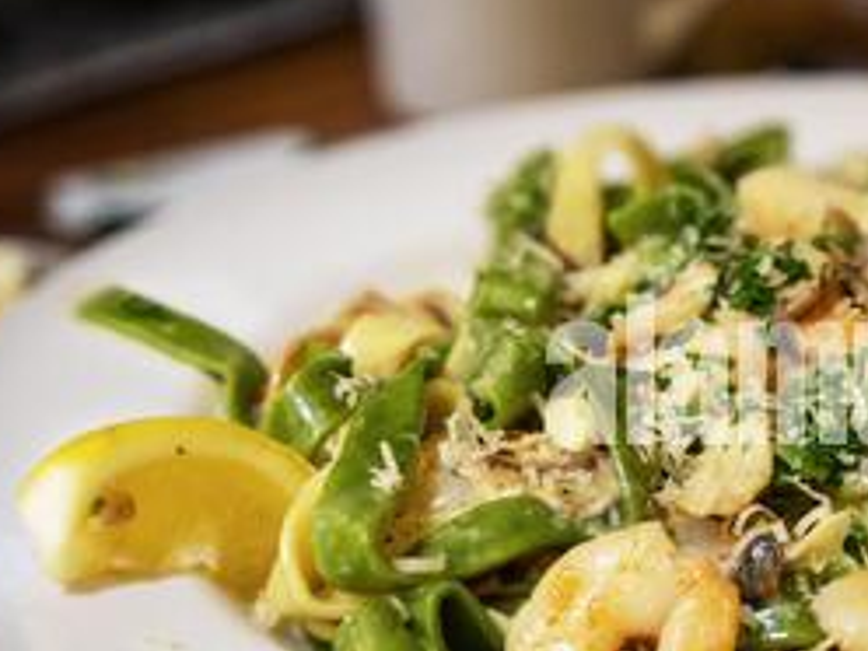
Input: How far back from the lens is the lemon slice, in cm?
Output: 48.9 cm
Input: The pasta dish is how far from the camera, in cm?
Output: 49.7 cm
